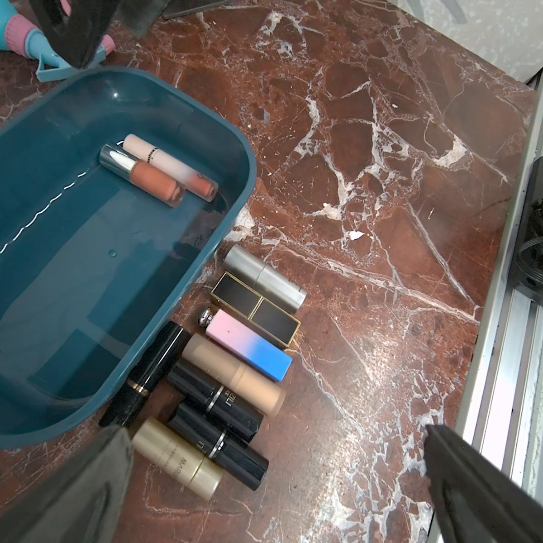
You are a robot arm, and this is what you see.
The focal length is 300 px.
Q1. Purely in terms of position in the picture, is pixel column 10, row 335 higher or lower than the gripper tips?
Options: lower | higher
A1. higher

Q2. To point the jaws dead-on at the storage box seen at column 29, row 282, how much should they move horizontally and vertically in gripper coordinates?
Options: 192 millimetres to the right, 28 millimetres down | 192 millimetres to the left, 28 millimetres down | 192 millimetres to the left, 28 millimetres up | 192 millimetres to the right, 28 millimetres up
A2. 192 millimetres to the left, 28 millimetres down

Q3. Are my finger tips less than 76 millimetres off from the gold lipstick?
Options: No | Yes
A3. No

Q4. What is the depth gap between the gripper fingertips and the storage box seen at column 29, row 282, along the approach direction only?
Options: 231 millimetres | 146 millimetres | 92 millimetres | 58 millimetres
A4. 146 millimetres

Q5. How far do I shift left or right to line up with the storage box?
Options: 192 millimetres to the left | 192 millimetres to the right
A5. 192 millimetres to the left

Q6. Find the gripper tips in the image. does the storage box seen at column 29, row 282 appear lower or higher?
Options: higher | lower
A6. higher

